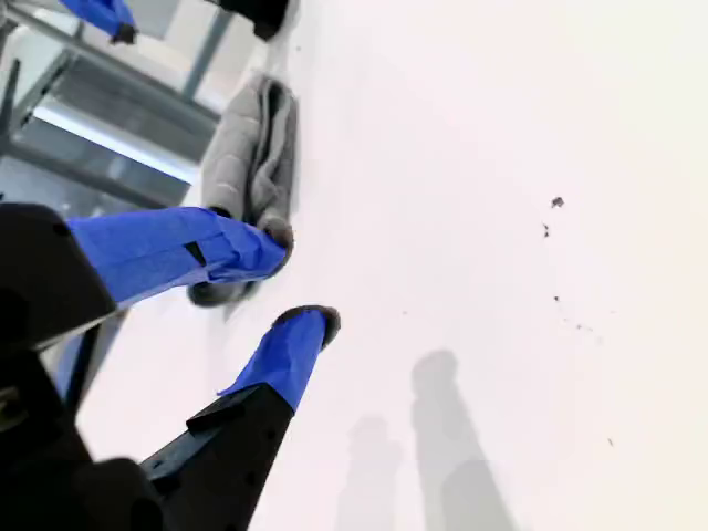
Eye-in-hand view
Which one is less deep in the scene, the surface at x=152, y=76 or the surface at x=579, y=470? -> Going with the surface at x=579, y=470.
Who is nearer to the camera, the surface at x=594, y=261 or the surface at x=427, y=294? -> The surface at x=594, y=261 sits closer.
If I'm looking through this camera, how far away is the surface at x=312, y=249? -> 27.9 centimetres.
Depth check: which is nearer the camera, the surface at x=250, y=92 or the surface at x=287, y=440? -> The surface at x=287, y=440 is closest.
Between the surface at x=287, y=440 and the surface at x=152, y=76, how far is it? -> Roughly 228.3 centimetres.
